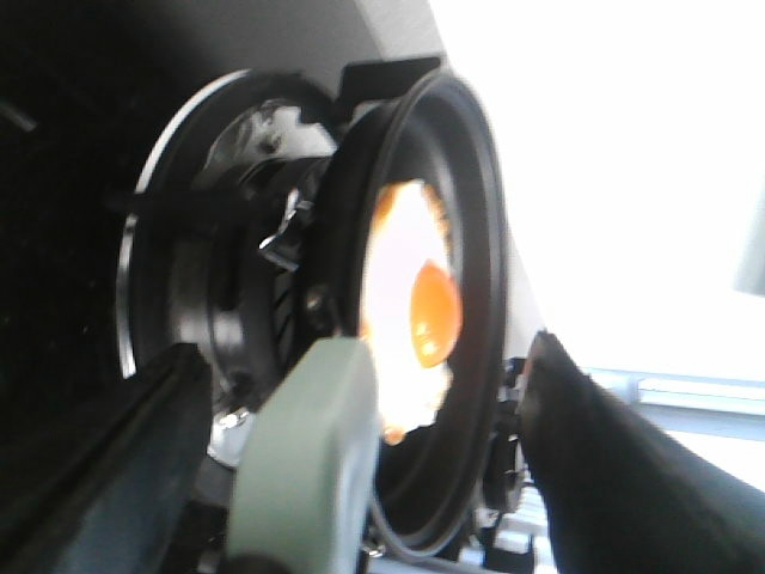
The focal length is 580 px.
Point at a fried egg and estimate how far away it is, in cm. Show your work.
Pixel: (410, 292)
Endpoints: (405, 182), (416, 427)
Apparent span = √((416 - 405)² + (427 - 182)²) = 245 px
True span ≈ 10.2 cm
Distance from the camera = focal length · true span / apparent span = 580 · 10.2 / 245 = 24.1 cm
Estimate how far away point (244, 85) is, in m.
0.22
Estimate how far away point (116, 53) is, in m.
0.19
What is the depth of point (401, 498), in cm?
23.1
